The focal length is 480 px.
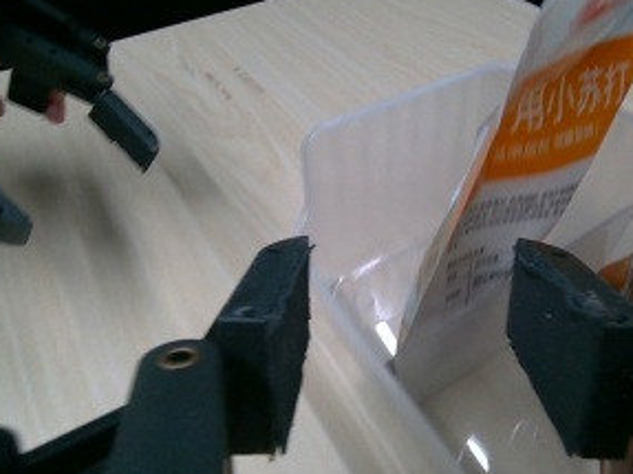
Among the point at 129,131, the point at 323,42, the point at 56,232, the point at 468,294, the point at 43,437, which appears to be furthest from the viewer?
the point at 323,42

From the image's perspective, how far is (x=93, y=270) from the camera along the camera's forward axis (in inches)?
11.11

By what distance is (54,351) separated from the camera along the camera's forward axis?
9.77 inches

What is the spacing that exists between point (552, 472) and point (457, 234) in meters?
0.118

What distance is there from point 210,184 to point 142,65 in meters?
0.190

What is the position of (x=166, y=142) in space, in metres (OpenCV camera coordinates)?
(-0.108, -0.069, 0.362)

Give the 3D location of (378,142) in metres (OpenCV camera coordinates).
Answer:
(0.029, -0.045, 0.224)

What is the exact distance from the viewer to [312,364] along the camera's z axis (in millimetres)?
229

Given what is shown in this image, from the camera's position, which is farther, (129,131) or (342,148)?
(129,131)

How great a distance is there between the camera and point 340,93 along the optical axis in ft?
1.274

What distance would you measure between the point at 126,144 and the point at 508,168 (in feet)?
0.665

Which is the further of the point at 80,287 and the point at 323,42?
the point at 323,42

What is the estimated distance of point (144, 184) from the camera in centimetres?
33.1

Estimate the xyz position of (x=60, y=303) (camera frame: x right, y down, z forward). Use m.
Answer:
(-0.135, 0.035, 0.268)

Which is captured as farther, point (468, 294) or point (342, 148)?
point (342, 148)

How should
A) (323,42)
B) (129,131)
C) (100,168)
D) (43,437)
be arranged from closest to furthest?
(43,437) → (129,131) → (100,168) → (323,42)

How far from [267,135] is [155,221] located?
0.104 metres

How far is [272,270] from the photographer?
3.42 inches

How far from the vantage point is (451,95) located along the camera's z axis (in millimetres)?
228

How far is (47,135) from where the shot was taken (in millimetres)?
379

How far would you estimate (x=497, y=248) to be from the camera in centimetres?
15.7

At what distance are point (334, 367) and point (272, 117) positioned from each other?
21.5cm

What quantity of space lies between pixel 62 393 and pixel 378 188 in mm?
177
